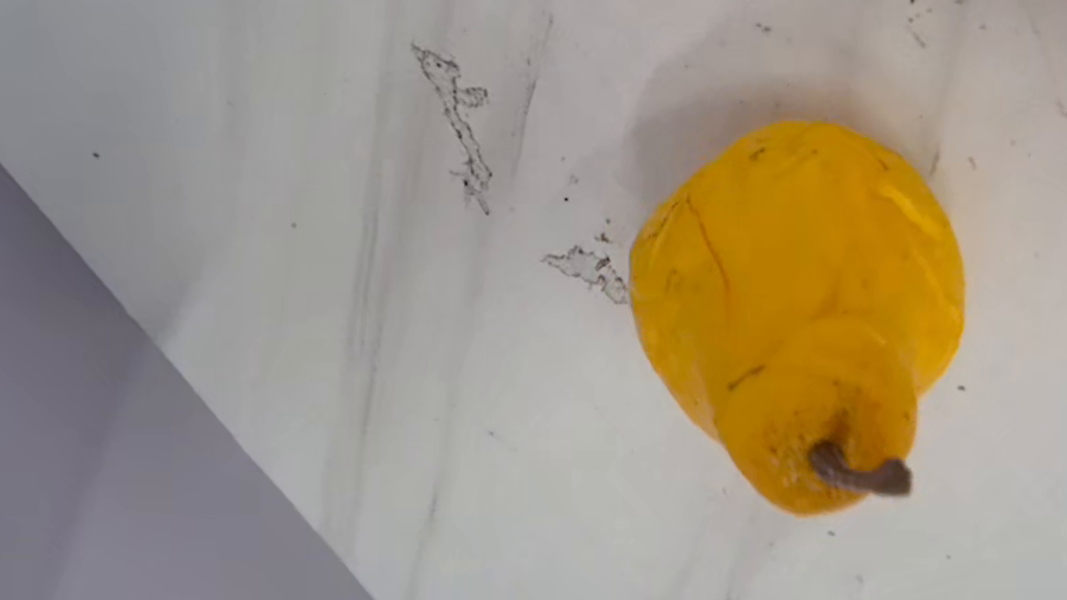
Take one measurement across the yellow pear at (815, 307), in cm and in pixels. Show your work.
Real size: about 6.3 cm
Edges: (696, 174), (918, 423)
Size in the image = sqrt((918 - 696)^2 + (423 - 174)^2) = 334 px
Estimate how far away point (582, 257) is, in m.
0.257
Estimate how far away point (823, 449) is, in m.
0.145
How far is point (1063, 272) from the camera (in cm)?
20.0
